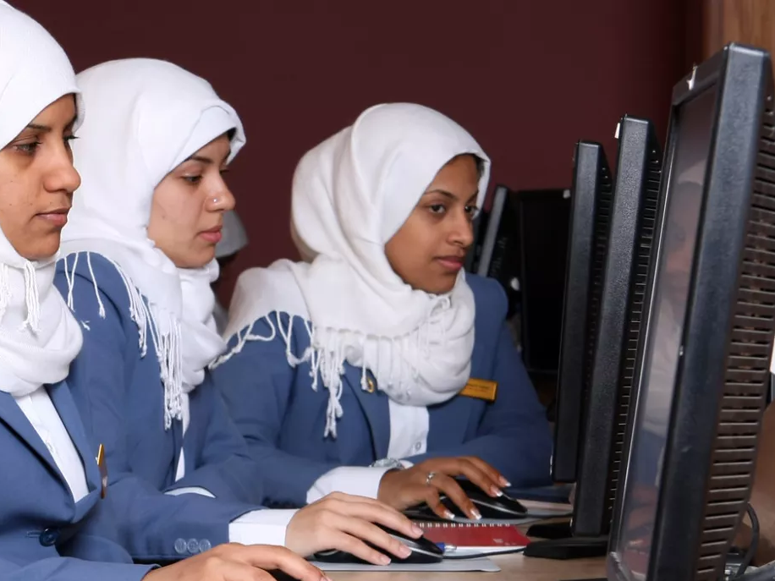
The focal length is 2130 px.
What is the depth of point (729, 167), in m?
1.078
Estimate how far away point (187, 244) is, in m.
2.418
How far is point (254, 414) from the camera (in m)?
2.500
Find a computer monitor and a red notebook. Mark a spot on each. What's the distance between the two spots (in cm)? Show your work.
Computer monitor: at (703, 348), depth ≈ 108.2 cm
Red notebook: at (473, 536), depth ≈ 189.4 cm
Difference in the image plane ≈ 16.5 cm
Depth difference = 189.4 − 108.2 = 81.2 cm
Total distance = √(difference in the image plane² + depth difference²) = √(16.5² + 81.2²) = 82.9 cm
